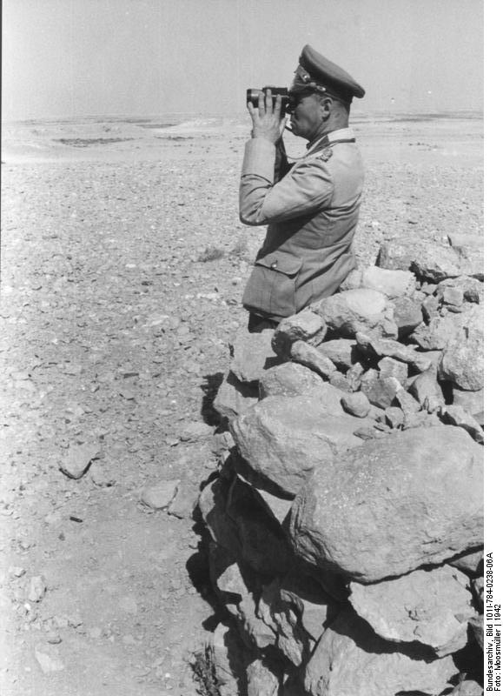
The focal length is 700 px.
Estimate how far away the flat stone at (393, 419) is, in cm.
334.8
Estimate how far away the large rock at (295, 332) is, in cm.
387.7
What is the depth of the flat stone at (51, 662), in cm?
410.9
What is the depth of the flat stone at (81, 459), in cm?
553.9
